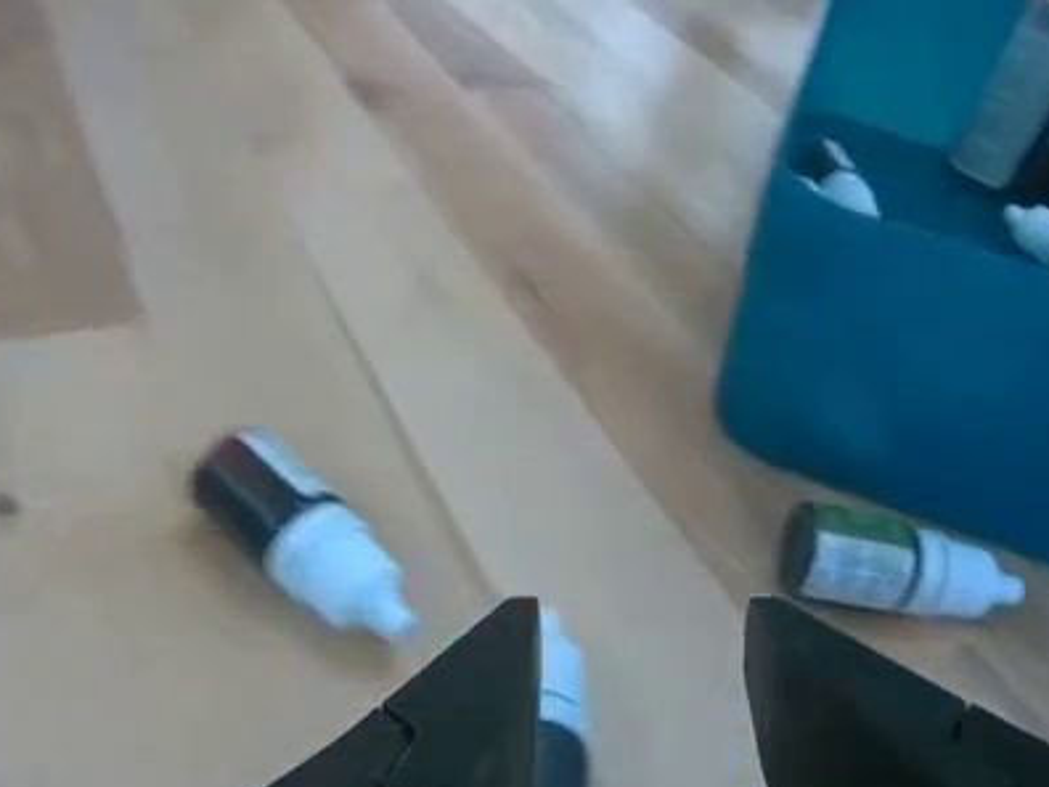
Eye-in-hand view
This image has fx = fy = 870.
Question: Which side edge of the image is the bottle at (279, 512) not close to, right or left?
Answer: Right

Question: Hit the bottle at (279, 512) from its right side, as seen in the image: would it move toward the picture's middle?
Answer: No

